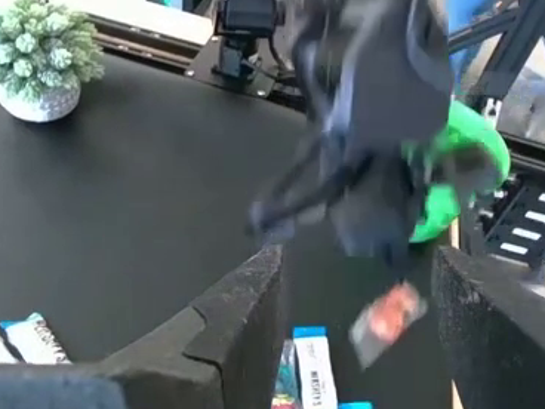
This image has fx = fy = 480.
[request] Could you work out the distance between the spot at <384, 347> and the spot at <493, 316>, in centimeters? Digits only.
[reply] 44.2
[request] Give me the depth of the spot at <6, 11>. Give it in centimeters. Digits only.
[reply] 54.3
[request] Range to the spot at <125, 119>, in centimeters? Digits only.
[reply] 65.3
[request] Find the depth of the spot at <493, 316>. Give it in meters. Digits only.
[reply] 0.073
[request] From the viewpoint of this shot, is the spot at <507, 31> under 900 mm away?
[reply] yep
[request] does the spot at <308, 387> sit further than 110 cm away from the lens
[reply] nope
